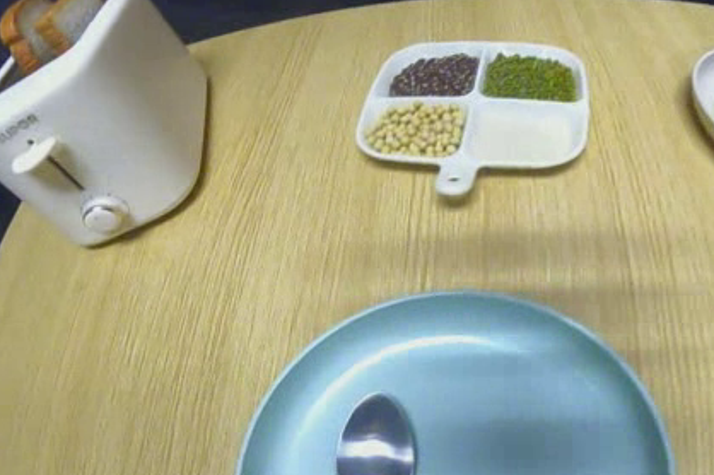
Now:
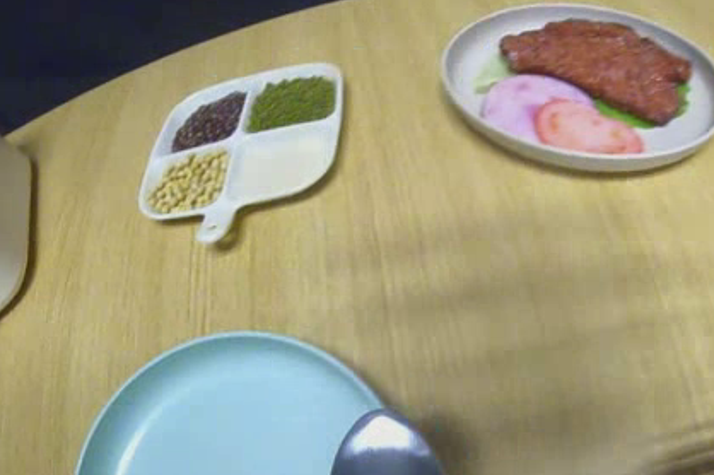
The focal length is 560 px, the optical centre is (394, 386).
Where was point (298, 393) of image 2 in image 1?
[555, 368]
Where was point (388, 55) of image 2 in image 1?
[619, 58]
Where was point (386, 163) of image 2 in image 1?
[630, 161]
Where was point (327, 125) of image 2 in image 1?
[574, 109]
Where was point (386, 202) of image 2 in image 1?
[633, 199]
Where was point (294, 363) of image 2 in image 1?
[556, 335]
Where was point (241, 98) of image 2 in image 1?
[471, 61]
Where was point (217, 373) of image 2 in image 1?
[450, 334]
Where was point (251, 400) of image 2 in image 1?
[486, 370]
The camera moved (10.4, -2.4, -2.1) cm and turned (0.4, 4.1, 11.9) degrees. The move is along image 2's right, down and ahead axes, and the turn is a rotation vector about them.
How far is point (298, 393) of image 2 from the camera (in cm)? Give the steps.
Same point in image 1: (555, 368)
Lens distortion: small
With the camera's turn undone = (555, 368) rotated by (-0.4, -4.1, -11.9) degrees = (506, 344)
Parallax in x = 506 - 298 = 208 px
Pixels from centre = 506 - 394 = 112 px
Depth = (focal length * move right - pixels from centre * move ahead) / parallax = (560 * 10.4 - 112 * (-2.1)) / 208 = (5824 - (-235.2)) / 208 = 6059.2 / 208 = 29.1 cm
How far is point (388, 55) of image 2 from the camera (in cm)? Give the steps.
Same point in image 1: (619, 58)
Lens distortion: too large to triangulate
Estimated depth ≈ 40.2 cm
